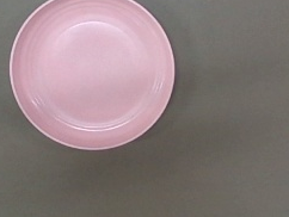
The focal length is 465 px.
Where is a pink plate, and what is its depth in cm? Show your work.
Pixel: (92, 71)
Edge pixels: (10, 69), (174, 69)
Size in the image = 174 − 10 = 164 px
True size ≈ 19.8 cm
Distance = focal length × true size / size in the image = 465 × 19.8 / 164 = 56.1 cm
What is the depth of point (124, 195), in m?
0.61
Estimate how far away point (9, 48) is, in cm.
57.2
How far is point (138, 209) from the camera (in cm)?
61.9
